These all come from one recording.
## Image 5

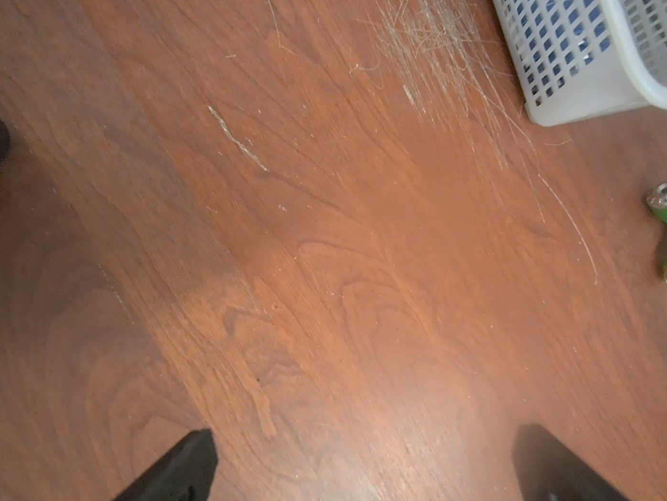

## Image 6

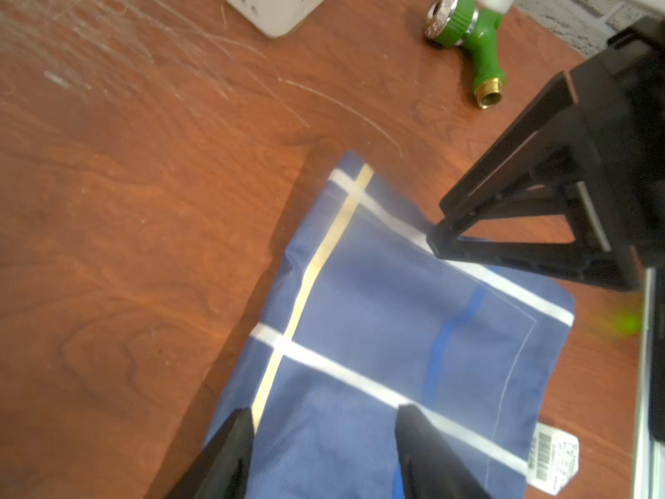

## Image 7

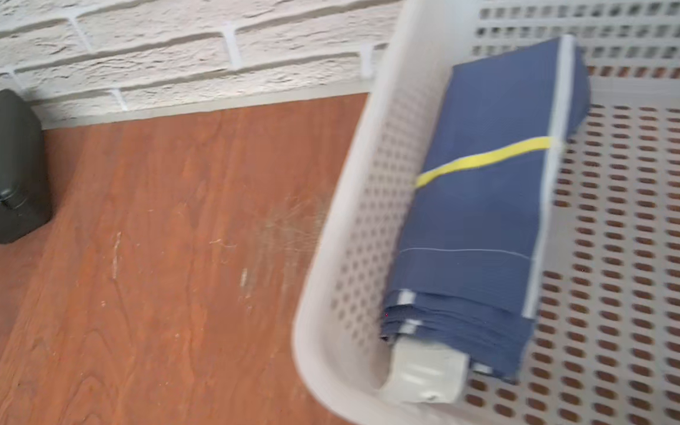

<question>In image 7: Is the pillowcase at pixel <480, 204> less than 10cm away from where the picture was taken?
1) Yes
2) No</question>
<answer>2</answer>
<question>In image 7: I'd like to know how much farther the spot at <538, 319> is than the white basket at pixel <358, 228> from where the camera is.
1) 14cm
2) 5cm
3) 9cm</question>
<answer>2</answer>
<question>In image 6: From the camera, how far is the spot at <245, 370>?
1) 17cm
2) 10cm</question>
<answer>1</answer>
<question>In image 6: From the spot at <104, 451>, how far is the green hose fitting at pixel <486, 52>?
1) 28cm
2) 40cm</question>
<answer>2</answer>
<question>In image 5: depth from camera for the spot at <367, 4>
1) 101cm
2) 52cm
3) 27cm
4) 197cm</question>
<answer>3</answer>
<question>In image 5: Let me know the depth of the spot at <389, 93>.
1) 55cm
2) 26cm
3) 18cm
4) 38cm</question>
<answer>2</answer>
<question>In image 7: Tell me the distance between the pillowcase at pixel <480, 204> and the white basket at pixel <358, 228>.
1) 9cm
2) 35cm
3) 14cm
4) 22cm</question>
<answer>1</answer>
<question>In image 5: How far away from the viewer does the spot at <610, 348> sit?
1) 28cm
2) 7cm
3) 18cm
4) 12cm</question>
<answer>1</answer>
